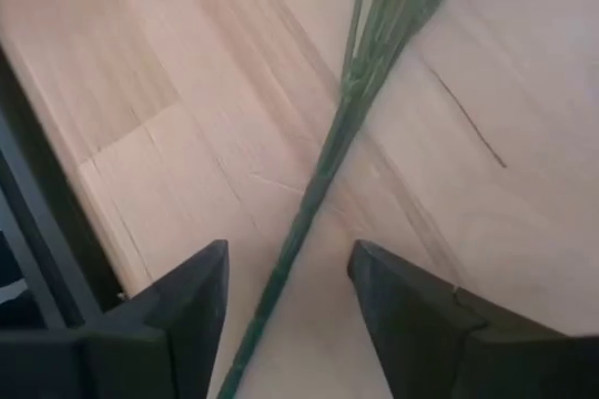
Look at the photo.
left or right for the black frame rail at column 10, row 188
Left.
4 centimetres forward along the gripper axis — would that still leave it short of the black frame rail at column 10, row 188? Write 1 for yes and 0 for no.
0
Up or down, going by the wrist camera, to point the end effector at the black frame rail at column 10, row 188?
Up.
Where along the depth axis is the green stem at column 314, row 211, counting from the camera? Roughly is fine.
11 centimetres.
